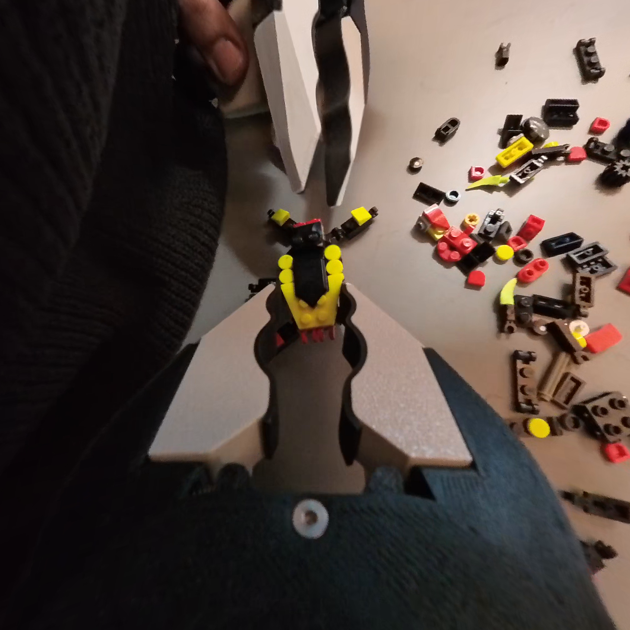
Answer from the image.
does the camera sit more than 29 centimetres from the point at (148, 288)
Answer: Nope
How far back from the lens is the point at (169, 206)?
Answer: Maybe 15 centimetres.
How far back from the lens is the point at (512, 2)?
Answer: It's 20 centimetres away.
Give me the depth of the point at (474, 38).
Answer: It's roughly 20 centimetres from the lens.
Which is closer to where the photo was taken from, the point at (143, 187) or the point at (389, 126)?
Answer: Closer: the point at (143, 187)
From where this photo was taken, how far away is the point at (529, 251)?
Answer: It's roughly 16 centimetres from the lens.
